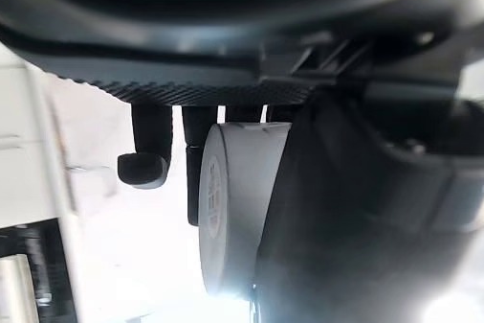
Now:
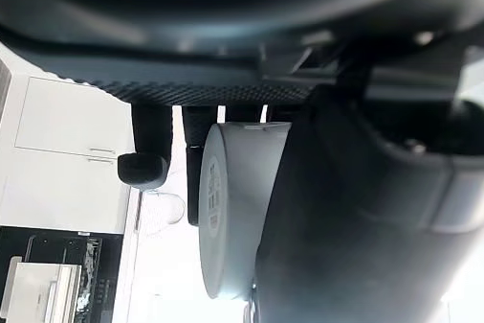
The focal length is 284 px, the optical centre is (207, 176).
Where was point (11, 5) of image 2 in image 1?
on the gripper
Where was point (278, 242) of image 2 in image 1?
on the gripper
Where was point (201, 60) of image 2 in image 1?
on the gripper
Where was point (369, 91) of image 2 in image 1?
on the gripper
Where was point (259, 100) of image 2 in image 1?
on the gripper
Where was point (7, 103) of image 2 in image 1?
out of view
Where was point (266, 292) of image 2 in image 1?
on the gripper
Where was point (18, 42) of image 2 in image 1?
on the gripper
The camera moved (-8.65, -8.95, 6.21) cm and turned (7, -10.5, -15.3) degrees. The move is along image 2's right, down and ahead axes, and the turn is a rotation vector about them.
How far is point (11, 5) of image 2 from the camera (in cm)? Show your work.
Match in image 1: it moves with the camera, so can't triangulate
Depth by eye ~ 4.4 cm
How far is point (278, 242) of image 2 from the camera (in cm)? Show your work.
Match in image 1: it moves with the camera, so can't triangulate
Depth by eye ~ 5.8 cm
